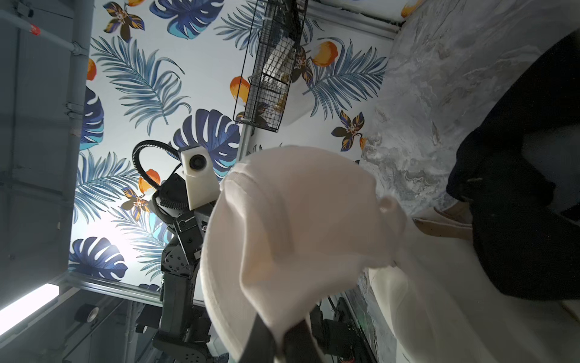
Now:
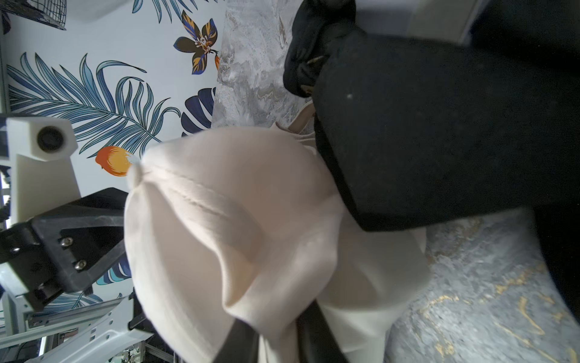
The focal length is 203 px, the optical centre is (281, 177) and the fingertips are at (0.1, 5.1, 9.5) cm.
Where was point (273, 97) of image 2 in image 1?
[423, 182]
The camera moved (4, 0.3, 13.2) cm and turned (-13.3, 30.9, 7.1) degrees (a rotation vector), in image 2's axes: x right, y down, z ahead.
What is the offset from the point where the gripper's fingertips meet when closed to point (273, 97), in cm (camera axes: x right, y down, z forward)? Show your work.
In image 1: (423, 182)
Lens distortion: small, but non-square pixels can throw off triangulation
Depth ~ 30.1 cm
Right of the camera ~ -1.2 cm
Down from the camera ~ -11.0 cm
Offset = (right, down, depth) - fingertips = (-1.2, -11.0, 30.1) - (0.1, 5.1, 9.5) = (-1.3, -16.1, 20.6) cm
Between the fingers? no
